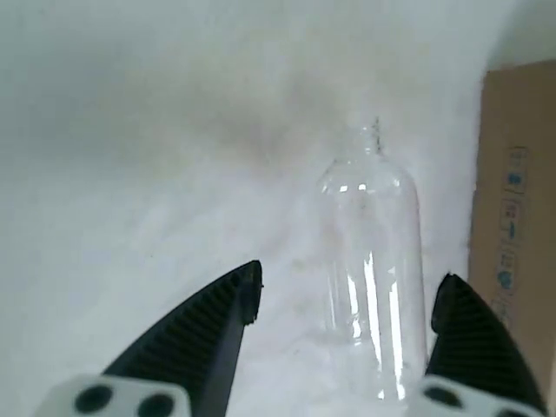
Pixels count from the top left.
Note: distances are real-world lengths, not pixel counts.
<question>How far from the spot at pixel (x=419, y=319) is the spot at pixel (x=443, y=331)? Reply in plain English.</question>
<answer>Somewhere around 4.7 inches.</answer>
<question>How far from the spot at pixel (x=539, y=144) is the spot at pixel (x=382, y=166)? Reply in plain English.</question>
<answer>Somewhere around 2.4 inches.</answer>
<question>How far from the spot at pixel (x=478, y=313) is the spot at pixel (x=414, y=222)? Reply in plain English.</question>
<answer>Somewhere around 3.7 inches.</answer>
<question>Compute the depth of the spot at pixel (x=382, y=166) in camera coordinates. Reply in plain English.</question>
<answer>Its depth is about 7.1 inches.</answer>
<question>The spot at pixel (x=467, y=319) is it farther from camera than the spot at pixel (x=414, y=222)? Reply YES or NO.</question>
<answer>NO</answer>
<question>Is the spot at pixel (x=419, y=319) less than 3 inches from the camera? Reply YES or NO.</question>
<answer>NO</answer>
